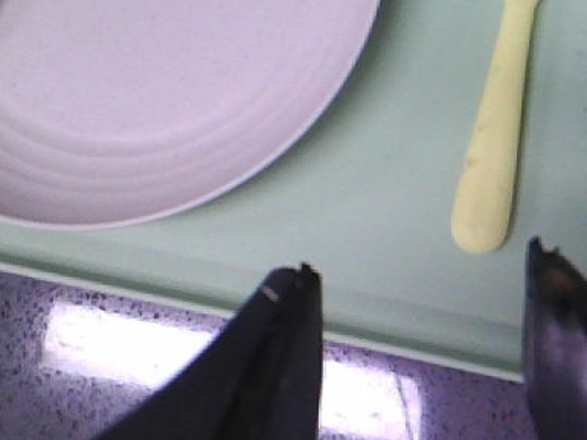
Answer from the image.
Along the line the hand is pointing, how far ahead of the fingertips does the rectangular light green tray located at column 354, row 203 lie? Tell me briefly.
17 centimetres from the fingertips.
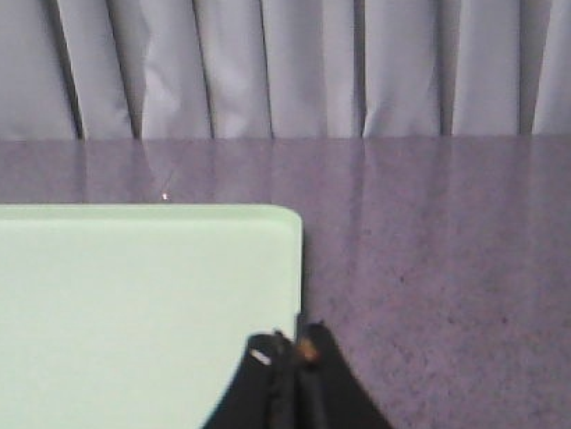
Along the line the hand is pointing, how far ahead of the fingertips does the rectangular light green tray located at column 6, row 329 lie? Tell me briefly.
23 centimetres from the fingertips.
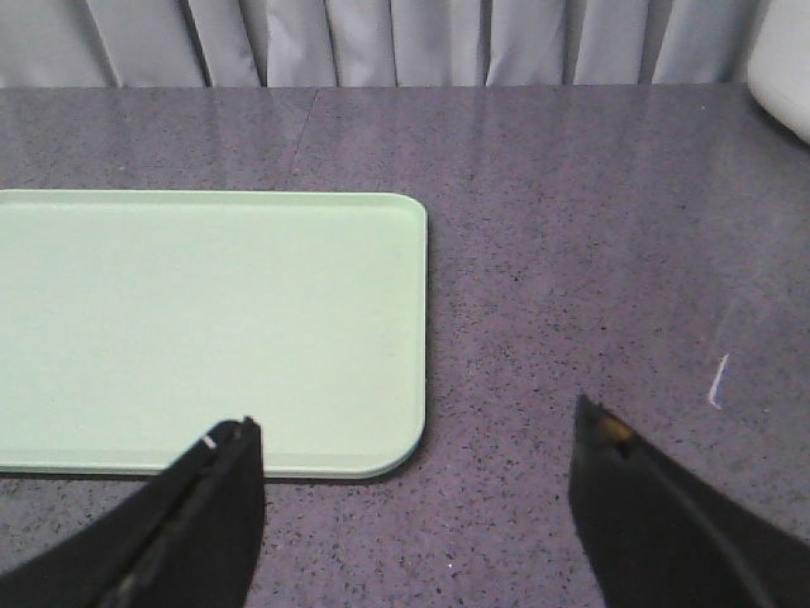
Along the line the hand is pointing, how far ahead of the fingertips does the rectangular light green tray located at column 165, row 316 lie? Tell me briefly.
28 centimetres from the fingertips.
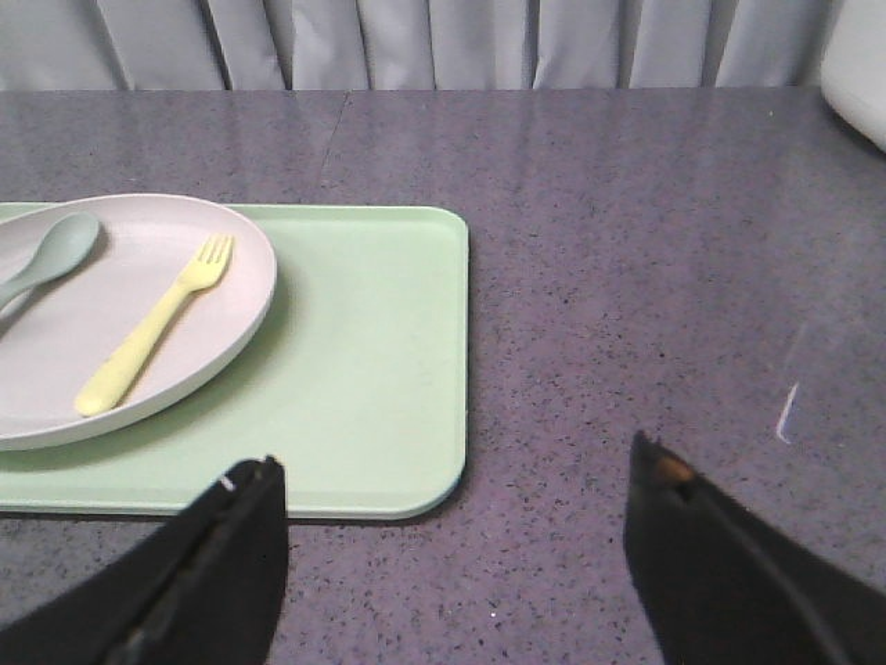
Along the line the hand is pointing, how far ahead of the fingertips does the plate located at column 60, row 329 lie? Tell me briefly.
29 centimetres from the fingertips.
